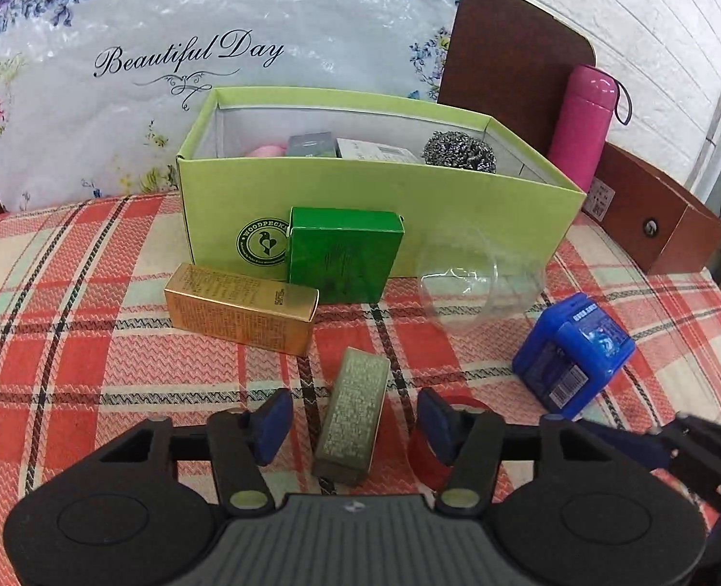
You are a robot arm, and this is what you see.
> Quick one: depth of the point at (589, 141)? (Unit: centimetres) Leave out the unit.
32.1
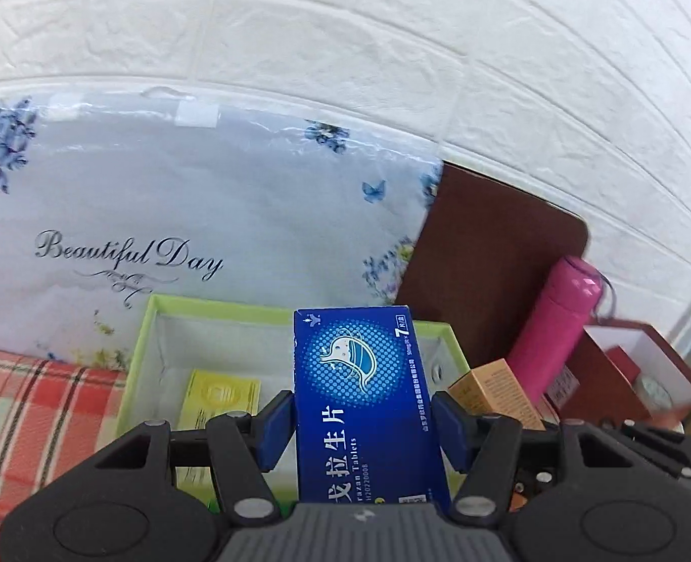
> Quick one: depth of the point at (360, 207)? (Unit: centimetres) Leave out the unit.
28.4
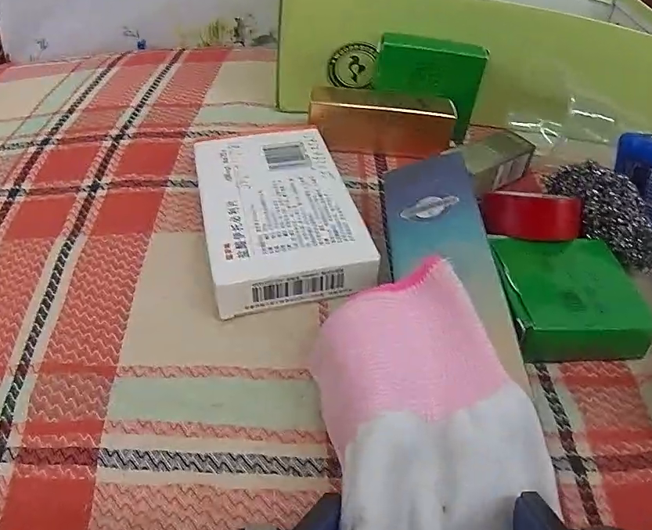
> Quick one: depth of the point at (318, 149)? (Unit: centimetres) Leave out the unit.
29.0
